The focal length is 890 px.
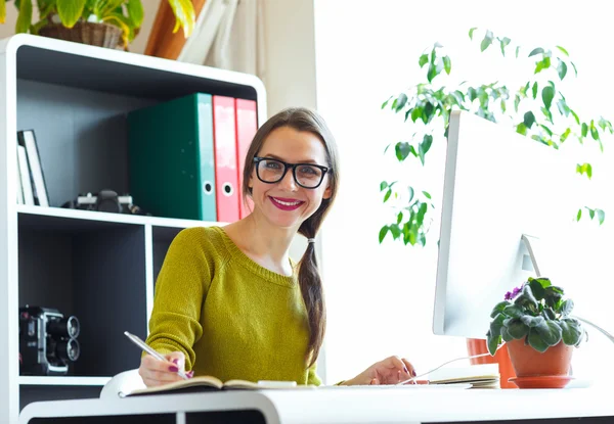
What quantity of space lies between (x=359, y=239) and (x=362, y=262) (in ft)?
0.26

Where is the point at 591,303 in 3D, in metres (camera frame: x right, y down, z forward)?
(0.57, 0.19, 1.80)

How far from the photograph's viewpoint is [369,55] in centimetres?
320

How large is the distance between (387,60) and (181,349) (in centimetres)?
192

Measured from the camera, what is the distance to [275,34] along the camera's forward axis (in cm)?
319

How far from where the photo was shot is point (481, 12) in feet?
9.84

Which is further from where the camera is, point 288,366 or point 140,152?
point 140,152

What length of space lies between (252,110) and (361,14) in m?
0.57

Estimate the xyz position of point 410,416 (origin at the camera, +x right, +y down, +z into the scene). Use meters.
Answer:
(0.11, 0.22, 0.98)

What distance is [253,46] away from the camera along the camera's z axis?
321 centimetres

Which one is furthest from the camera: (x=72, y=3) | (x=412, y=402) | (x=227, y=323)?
(x=72, y=3)

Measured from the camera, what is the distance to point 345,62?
3.13 m

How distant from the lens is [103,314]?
276 cm

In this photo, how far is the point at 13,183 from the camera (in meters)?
2.41

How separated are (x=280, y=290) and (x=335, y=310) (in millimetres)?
1222

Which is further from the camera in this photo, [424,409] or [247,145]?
[247,145]

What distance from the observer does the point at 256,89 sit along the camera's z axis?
302cm

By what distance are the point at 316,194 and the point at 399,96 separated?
109 centimetres

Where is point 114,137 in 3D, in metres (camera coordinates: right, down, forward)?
(-0.66, -0.25, 3.04)

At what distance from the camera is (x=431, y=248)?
3145mm

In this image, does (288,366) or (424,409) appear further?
(288,366)

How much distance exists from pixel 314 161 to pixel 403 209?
3.57 ft

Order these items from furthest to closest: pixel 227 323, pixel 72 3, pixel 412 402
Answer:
pixel 72 3 > pixel 227 323 > pixel 412 402
